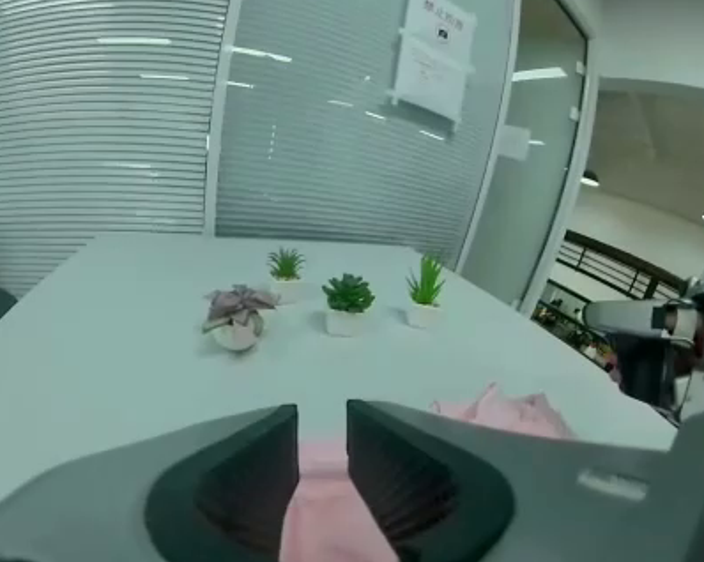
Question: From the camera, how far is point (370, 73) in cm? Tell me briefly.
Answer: Estimated at 73 centimetres.

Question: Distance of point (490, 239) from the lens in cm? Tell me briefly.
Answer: Somewhere near 155 centimetres.

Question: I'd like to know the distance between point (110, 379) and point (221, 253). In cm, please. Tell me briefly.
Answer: About 43 centimetres, straight-line.

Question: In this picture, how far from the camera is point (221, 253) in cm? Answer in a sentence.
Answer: It's 59 centimetres away.

